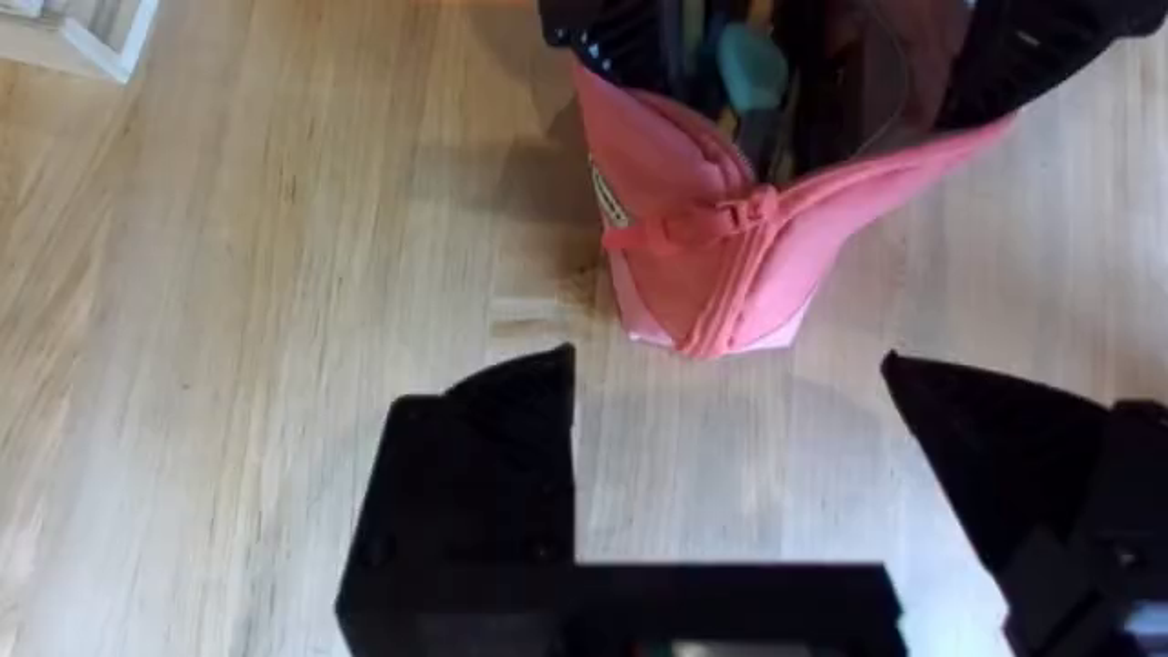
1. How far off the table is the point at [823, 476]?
0.0 cm.
